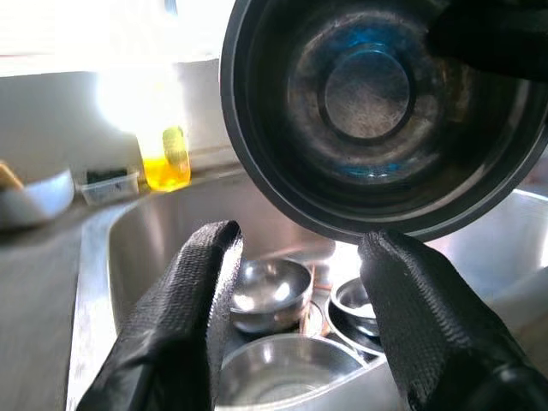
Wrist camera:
* **depth of point [452, 185]:** 14.9cm
* **farther from viewpoint point [89, 247] vs the pot at [377, 111]:** point [89, 247]
* **point [287, 93] z distance from camera:** 15.8cm
